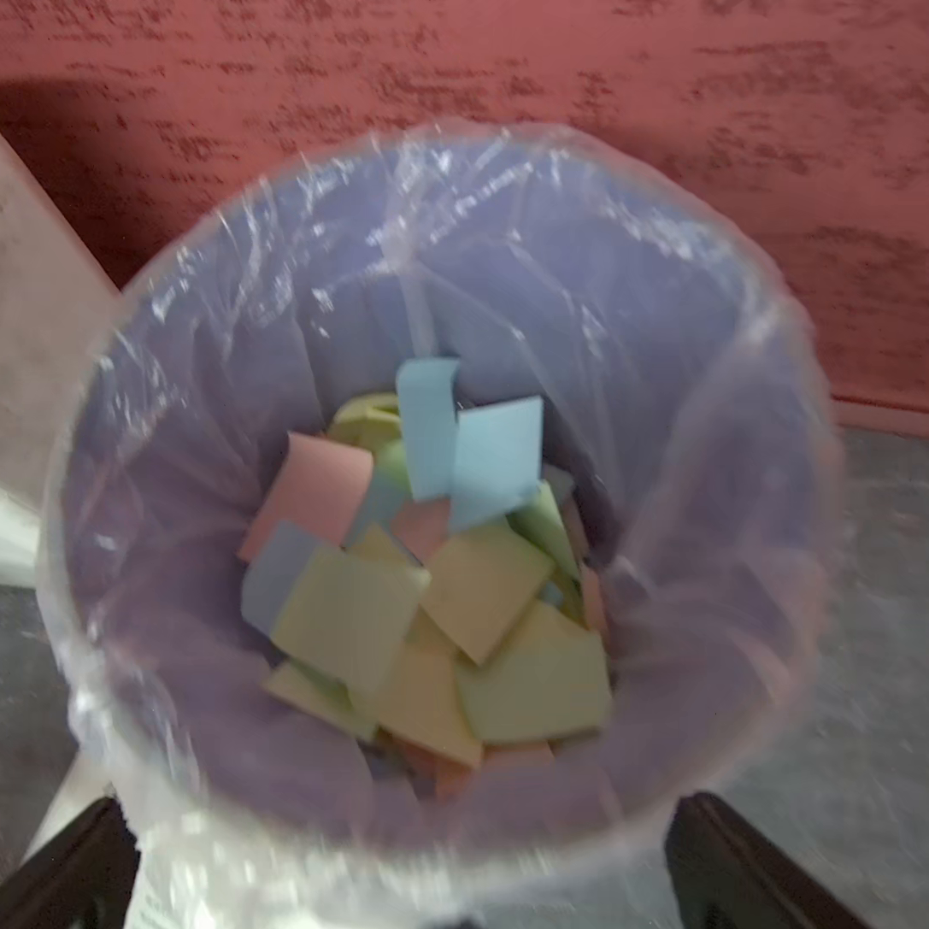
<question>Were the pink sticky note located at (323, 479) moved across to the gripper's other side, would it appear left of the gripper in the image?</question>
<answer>no</answer>
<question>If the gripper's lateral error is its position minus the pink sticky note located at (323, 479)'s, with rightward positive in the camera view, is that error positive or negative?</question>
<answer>positive</answer>
